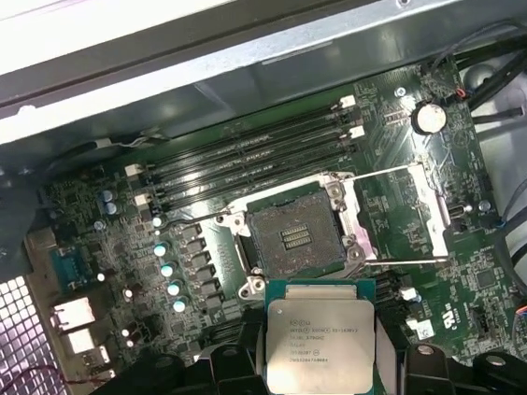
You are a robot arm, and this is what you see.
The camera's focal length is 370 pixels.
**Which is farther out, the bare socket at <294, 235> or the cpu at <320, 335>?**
The bare socket

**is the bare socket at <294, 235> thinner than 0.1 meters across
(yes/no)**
Yes

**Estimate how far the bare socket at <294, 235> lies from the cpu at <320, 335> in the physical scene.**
0.12 meters

